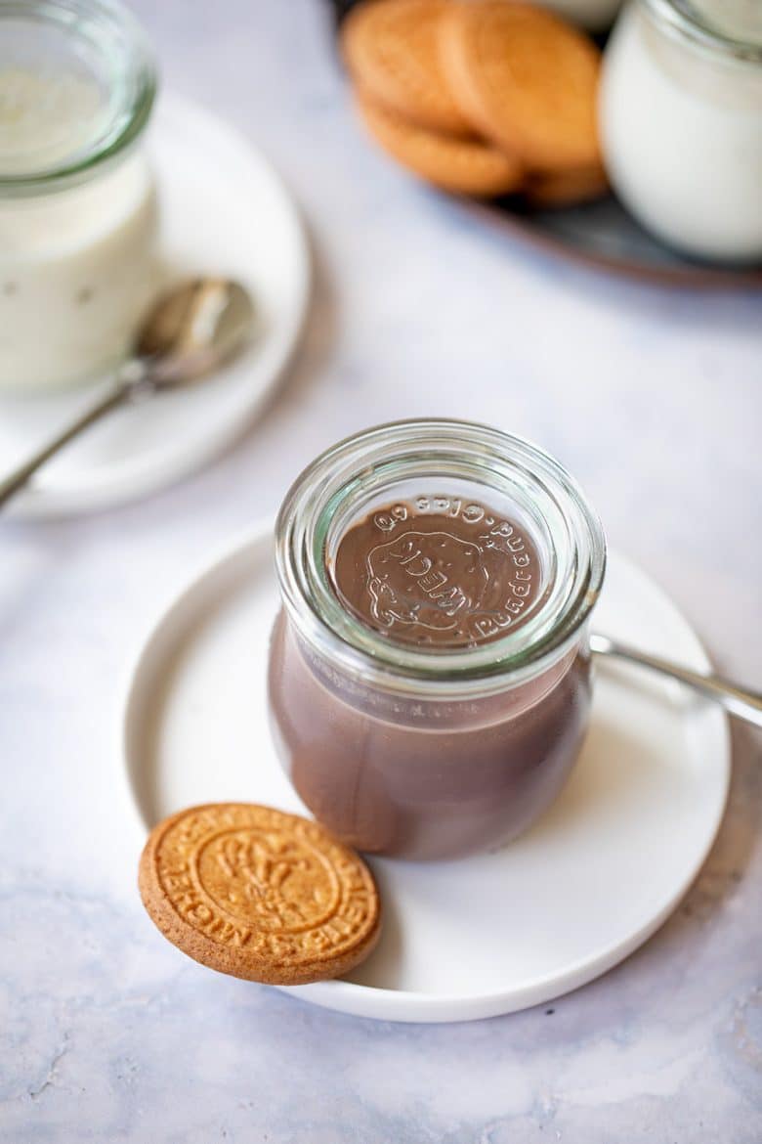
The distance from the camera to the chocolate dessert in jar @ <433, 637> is 38.9 cm.
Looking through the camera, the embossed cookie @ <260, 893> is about 41.2 cm away.
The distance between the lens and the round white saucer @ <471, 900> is 43.0 cm.
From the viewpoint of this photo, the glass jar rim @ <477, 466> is 41.2 cm away.
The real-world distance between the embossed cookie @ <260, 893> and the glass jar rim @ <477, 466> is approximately 10.4 cm.
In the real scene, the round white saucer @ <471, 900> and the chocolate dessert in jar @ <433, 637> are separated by 7.4 cm, point to point.
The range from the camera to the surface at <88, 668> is 48.1 cm.
